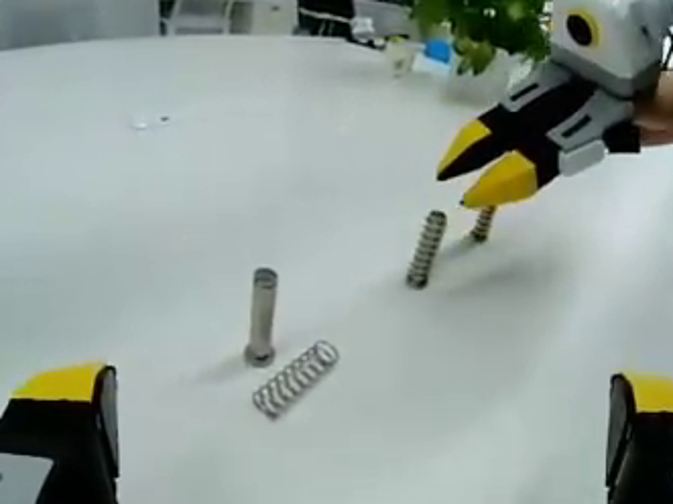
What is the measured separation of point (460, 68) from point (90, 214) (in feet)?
2.485

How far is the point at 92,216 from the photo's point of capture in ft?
0.983

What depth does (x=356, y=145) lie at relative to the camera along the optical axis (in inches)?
20.13

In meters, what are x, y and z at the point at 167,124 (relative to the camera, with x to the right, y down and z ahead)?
(-0.206, -0.145, 0.473)

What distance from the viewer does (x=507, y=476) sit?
18.0 cm

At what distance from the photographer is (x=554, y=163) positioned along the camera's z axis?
0.767 feet

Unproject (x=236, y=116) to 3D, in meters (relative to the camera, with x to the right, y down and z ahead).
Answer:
(-0.132, -0.172, 0.531)

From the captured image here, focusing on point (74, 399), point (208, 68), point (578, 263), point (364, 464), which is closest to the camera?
point (74, 399)

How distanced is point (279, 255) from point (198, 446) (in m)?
0.160

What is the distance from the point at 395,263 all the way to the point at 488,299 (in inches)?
2.95

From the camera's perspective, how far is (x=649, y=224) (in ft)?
1.488

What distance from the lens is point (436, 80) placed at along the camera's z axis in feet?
3.213

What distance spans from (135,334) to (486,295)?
0.235m

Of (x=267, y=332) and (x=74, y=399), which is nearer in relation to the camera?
(x=74, y=399)

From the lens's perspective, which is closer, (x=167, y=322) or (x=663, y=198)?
(x=167, y=322)

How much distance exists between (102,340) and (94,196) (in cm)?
16.2

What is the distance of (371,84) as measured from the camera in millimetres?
810

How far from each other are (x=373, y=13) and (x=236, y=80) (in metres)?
0.943

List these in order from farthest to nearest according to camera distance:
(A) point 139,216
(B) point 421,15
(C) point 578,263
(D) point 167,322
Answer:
(B) point 421,15 → (C) point 578,263 → (A) point 139,216 → (D) point 167,322

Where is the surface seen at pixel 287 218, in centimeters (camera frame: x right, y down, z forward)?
(-4.0, -2.7, 35.1)

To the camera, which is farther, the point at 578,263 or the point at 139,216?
the point at 578,263

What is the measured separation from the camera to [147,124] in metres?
0.461

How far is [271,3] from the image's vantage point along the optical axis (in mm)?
2832
